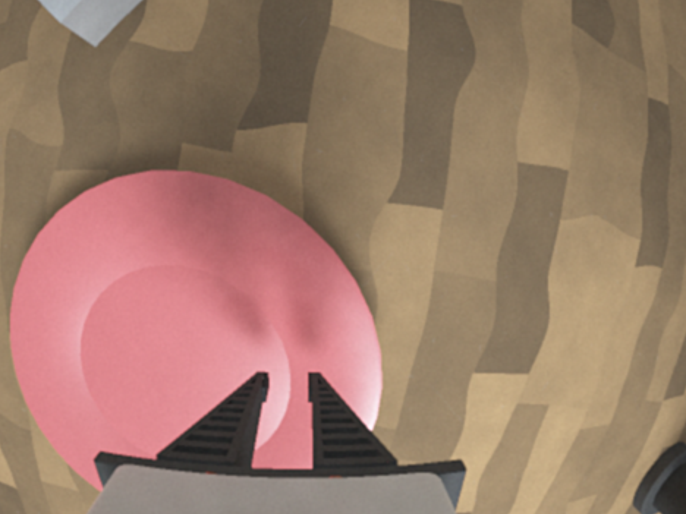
The 3D distance between the plate at x=183, y=319 and the point at x=439, y=57 comes to 20cm.
Looking through the camera, the plate at x=183, y=319 is about 19cm away.
The point at x=327, y=186 has a depth from the camera of 19cm.
The Euclidean distance from the point at x=78, y=501 to the point at x=53, y=396 measures 11cm.
The distance from the camera to the point at x=488, y=324 is 21cm.
Along the camera's viewing axis, the point at x=53, y=396 is 17cm out.
